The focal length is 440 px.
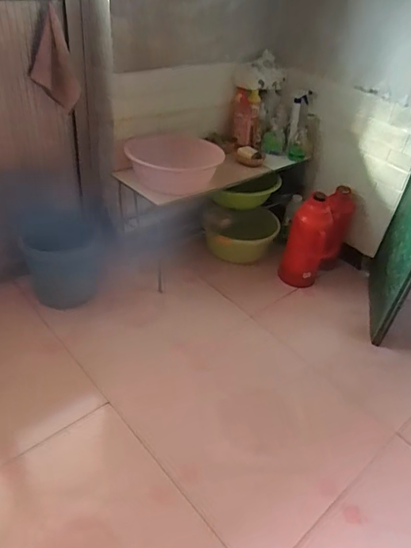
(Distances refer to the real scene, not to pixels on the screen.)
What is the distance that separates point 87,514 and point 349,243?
135.8 cm

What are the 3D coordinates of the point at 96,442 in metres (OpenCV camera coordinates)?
(-0.291, 0.451, 1.179)

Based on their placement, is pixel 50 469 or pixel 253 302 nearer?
pixel 50 469

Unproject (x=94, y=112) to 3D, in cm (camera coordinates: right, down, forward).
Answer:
(-36.9, -53.6, 146.5)

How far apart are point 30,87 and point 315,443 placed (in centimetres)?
133.0

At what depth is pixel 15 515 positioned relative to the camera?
40.23 inches

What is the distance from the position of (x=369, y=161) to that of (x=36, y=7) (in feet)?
4.024

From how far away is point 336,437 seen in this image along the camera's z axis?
1.224 metres

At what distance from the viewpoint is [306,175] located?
184.2cm

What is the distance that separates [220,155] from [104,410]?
0.893 meters

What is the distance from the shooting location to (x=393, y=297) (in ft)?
4.673

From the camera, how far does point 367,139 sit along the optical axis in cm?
166.4

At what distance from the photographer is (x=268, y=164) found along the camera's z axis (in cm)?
174.5

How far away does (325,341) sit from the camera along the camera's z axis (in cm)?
153.5

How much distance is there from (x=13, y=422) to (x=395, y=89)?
62.66 inches

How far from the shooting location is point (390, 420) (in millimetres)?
1291

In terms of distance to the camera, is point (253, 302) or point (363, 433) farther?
point (253, 302)

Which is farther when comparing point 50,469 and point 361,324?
point 361,324

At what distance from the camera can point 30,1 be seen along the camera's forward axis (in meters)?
1.191

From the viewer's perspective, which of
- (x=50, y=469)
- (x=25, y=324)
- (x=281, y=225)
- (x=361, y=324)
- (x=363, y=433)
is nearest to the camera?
(x=50, y=469)

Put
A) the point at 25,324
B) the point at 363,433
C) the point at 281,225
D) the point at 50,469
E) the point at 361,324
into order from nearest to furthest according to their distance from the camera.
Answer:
1. the point at 50,469
2. the point at 363,433
3. the point at 25,324
4. the point at 361,324
5. the point at 281,225

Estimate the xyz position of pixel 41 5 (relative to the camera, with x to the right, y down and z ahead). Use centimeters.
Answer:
(-45.2, -74.0, 121.4)

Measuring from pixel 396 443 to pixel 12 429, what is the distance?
3.463 feet
